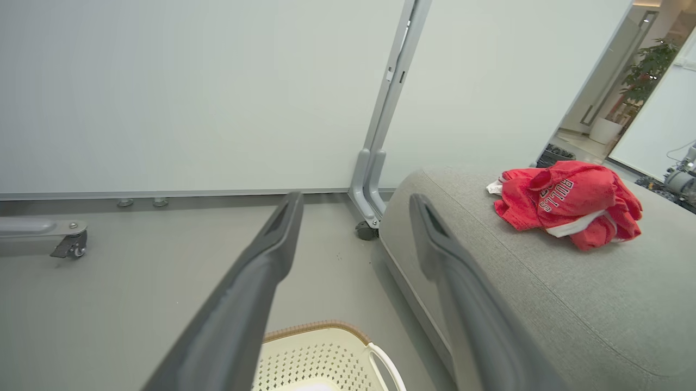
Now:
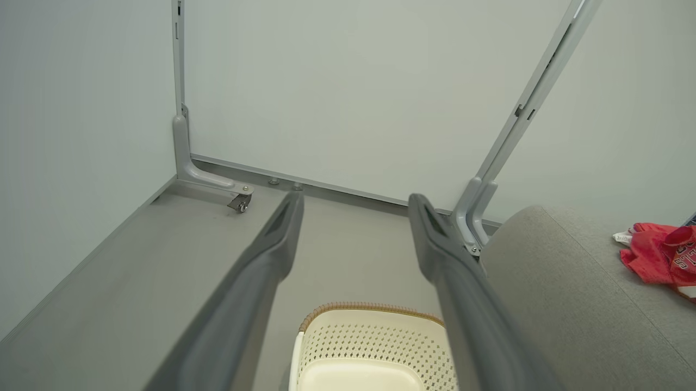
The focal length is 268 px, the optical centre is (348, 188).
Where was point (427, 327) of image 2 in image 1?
[330, 335]
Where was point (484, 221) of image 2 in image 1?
[380, 190]
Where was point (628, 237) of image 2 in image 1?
[499, 186]
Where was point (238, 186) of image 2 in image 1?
[62, 225]
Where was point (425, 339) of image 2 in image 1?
[331, 347]
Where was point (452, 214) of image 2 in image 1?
[350, 190]
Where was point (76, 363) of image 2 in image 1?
out of view
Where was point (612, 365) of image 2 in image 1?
hidden
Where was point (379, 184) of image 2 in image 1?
[263, 177]
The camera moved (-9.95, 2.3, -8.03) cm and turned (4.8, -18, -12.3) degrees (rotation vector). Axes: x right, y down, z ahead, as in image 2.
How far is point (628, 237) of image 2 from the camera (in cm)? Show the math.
Same point in image 1: (499, 186)
Lens distortion: too large to triangulate
Estimated depth ≈ 49.0 cm
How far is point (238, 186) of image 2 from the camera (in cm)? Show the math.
Same point in image 1: (62, 225)
Lens distortion: too large to triangulate
Estimated depth ≈ 79.1 cm
